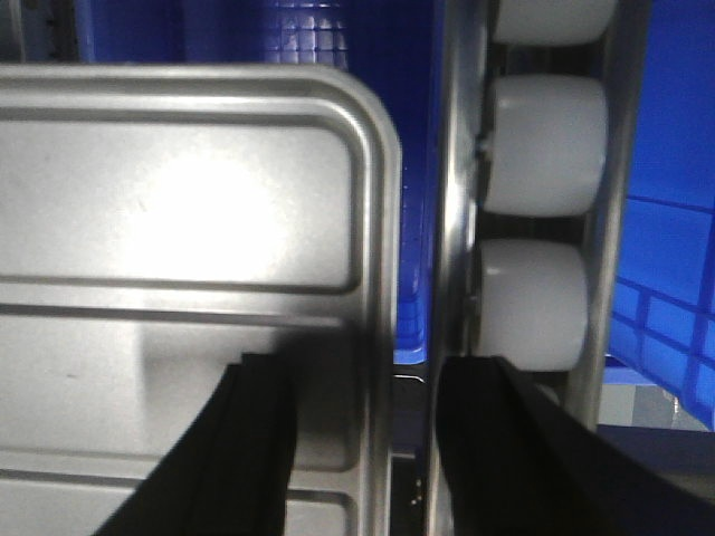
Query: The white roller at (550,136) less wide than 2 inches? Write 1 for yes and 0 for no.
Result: 1
